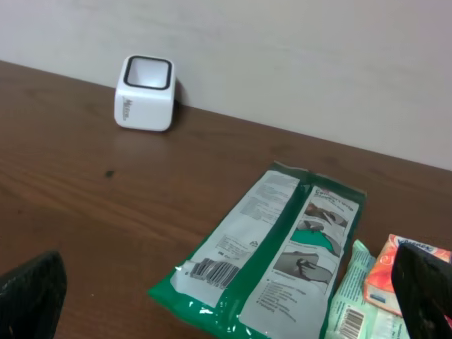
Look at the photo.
Query: For a straight-on approach to the package at <247, 289>, what lateral and vertical repositioning does the gripper need first? Give it in centimeters. Reply in plain English.
Result: Needs 1.9 cm right and 13.8 cm down to point at the package at <247, 289>.
Query: how much further does the gripper need to advance to be level with the package at <247, 289>
Give it in centimeters. Reply in plain English.
Result: Approximately 12.5 cm.
Query: find the forward offset of the barcode at <213, 272> from the fingertips along the tool axis
Give it in centimeters. Reply in plain English.
Result: 14.3 cm along the approach axis.
Query: L/R offset to the barcode at <213, 272> from the tips? Give it in centimeters. Reply in plain English.
Result: 0.9 cm left, approximately.
